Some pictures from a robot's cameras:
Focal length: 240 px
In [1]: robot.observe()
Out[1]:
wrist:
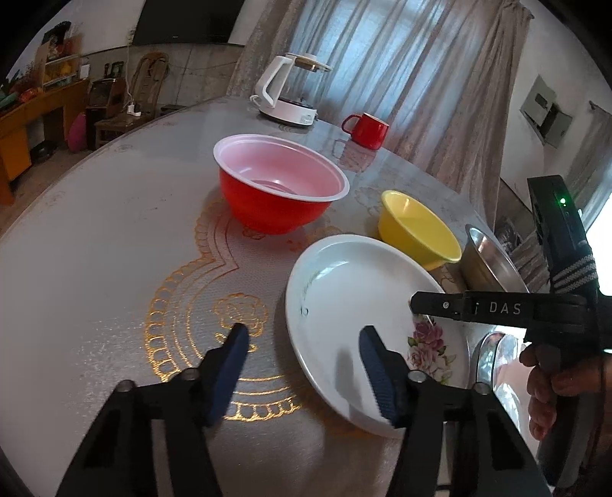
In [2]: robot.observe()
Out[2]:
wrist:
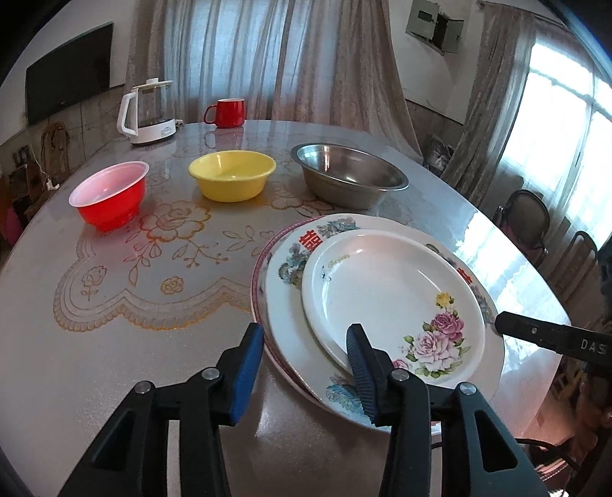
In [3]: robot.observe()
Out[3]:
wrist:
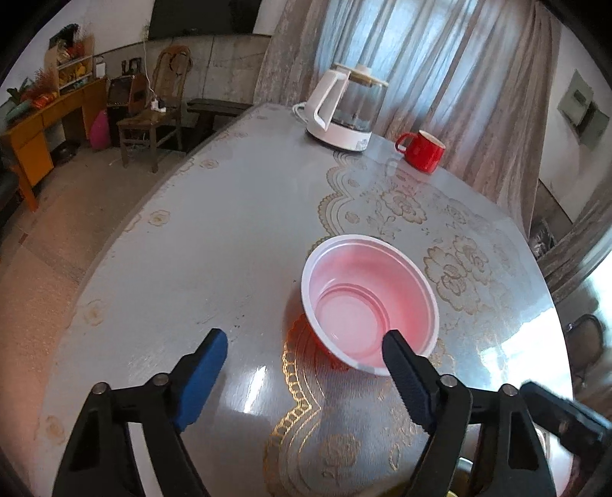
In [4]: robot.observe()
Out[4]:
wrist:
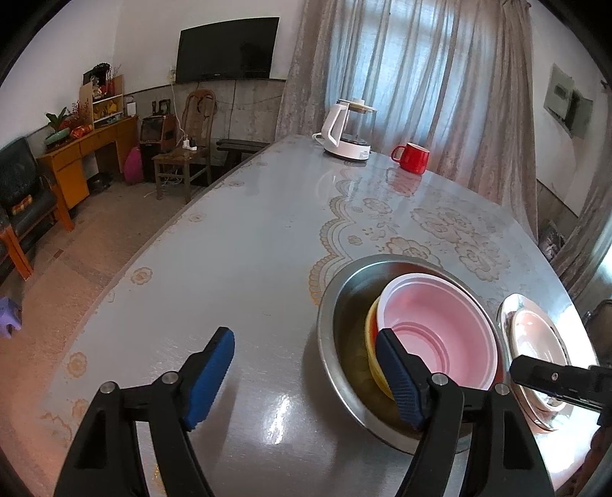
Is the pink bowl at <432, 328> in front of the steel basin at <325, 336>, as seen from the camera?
Nope
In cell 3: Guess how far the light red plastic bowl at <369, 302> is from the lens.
219 millimeters
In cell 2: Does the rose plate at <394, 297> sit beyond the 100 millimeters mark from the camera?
Yep
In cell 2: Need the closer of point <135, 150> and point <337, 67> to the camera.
Point <135, 150>
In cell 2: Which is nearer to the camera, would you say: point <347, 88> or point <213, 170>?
Point <213, 170>
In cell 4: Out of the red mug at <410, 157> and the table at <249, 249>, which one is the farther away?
The red mug
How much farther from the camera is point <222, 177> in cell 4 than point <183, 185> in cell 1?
205 millimeters
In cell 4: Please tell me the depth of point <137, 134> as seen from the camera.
1853 millimeters
